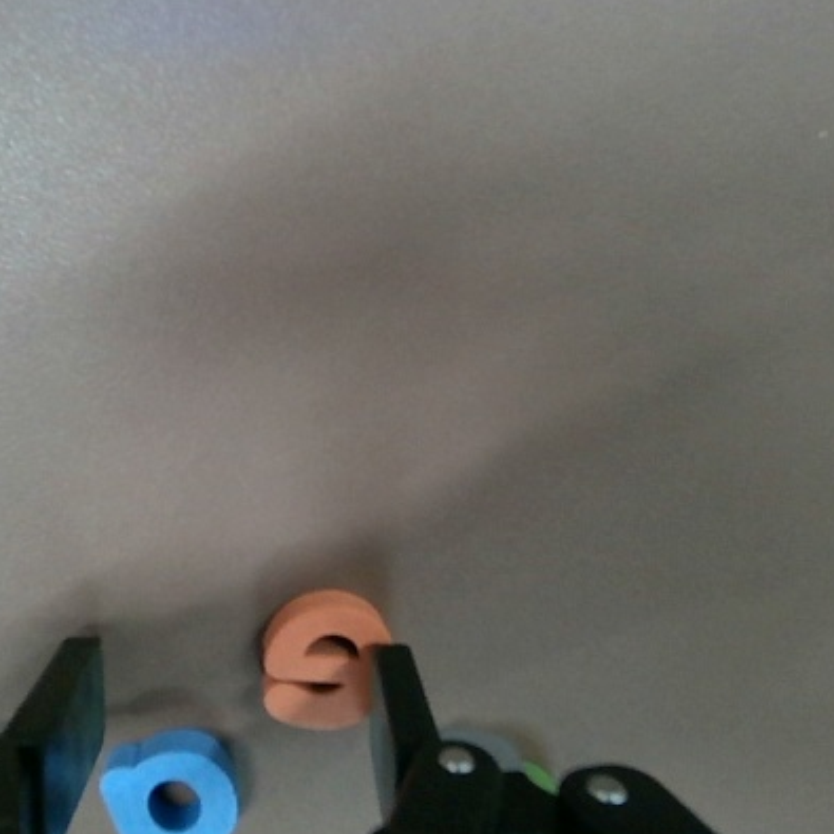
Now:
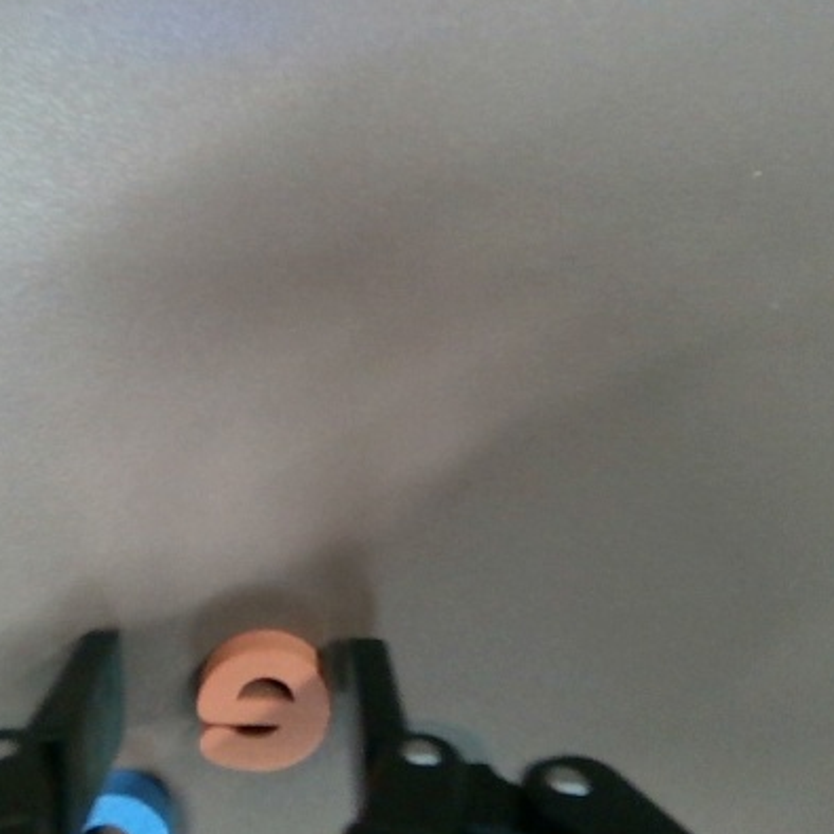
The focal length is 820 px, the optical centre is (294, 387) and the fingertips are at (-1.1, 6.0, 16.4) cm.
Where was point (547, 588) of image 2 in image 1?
[585, 584]
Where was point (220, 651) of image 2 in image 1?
[285, 610]
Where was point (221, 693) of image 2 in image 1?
[288, 649]
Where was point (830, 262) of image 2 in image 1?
out of view
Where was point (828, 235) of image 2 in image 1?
out of view
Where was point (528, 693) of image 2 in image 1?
[570, 688]
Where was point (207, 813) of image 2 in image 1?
[272, 771]
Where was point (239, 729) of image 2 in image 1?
[305, 686]
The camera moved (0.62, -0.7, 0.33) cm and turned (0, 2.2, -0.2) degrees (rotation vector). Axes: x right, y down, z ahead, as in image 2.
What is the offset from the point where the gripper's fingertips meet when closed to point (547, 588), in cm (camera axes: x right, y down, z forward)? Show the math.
Match in image 1: (585, 584)
Lens distortion: small
Without the rotation = (585, 584) rotated by (0, -2.2, 0.2) degrees = (549, 582)
Shift in y = 582 − 588 = -6 px, too small to triangulate
Estimated depth ≈ 15.9 cm
Right of the camera = (x − centre x) × depth ÷ focal length = (547 − 294) × 15.9 ÷ 820 = 4.9 cm
Down from the camera = (y − centre y) × depth ÷ focal length = (588 − 387) × 15.9 ÷ 820 = 3.9 cm
Offset = (right, down, depth) − fingertips = (4.9, 3.9, 15.9) − (-1.1, 6.0, 16.4) = (6.0, -2.1, -0.5) cm
Would closing now pinch that exact spot? no
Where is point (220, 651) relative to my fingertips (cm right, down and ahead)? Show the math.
Match in image 1: (285, 610)
Lens distortion: small
Without the rotation = (285, 610) rotated by (0, -2.2, 0.2) degrees = (253, 610)
Shift in y = 610 − 651 = -41 px
Pixels from centre = 610 − 387 = 223 px
Depth = (focal length × move down − pixels from centre × move ahead) ÷ shift = (820 × (-0.7) − 223 × 0.33) ÷ (-41) = (-574 − 73.59) ÷ (-41) = -647.59 ÷ (-41) = 15.8 cm
Right of the camera = (x − centre x) × depth ÷ focal length = (220 − 294) × 15.8 ÷ 820 = -1.4 cm
Down from the camera = (y − centre y) × depth ÷ focal length = (651 − 387) × 15.8 ÷ 820 = 5.1 cm
Offset = (right, down, depth) − fingertips = (-1.4, 5.1, 15.8) − (-1.1, 6.0, 16.4) = (-0.3, -0.9, -0.6) cm
Would closing now pinch that exact spot? yes
